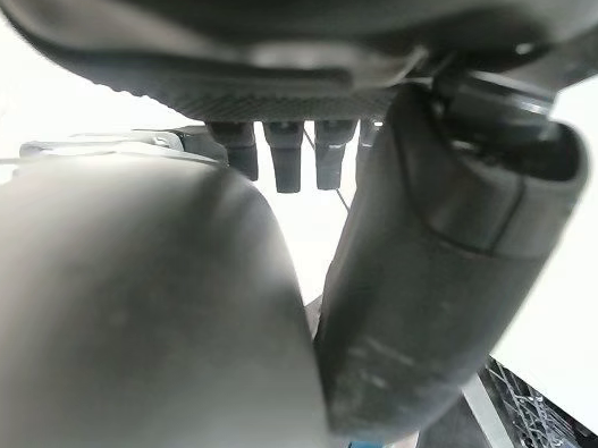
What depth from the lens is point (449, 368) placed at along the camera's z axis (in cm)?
6.1

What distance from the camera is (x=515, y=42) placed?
45mm

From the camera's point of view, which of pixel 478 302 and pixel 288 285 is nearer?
pixel 478 302

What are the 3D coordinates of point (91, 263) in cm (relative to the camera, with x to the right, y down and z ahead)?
(-4.1, 0.8, 7.2)

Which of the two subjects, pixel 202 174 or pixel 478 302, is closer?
pixel 478 302

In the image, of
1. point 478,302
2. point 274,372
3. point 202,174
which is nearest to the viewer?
point 478,302

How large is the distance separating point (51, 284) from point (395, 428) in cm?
7.5

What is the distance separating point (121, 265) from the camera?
2.87 inches

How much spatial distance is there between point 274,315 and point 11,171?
0.356 feet

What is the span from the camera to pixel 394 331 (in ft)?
0.20

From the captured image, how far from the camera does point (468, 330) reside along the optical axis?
0.06m

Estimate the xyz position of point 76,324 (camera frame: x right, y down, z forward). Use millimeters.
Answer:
(-37, 17, 62)

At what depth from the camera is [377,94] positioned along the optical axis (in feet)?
0.22

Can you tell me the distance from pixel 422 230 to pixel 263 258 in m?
0.05

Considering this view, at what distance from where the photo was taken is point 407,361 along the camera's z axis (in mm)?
64

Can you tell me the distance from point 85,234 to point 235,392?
0.153 feet

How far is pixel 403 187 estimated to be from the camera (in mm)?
49

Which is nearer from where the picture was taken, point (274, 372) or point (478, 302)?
point (478, 302)

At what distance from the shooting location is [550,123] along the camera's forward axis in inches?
1.84

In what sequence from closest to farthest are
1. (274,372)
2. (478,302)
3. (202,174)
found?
(478,302)
(274,372)
(202,174)

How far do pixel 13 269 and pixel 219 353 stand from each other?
0.135 ft

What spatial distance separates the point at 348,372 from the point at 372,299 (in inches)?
0.80

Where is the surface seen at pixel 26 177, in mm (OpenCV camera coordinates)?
(-73, -13, 99)
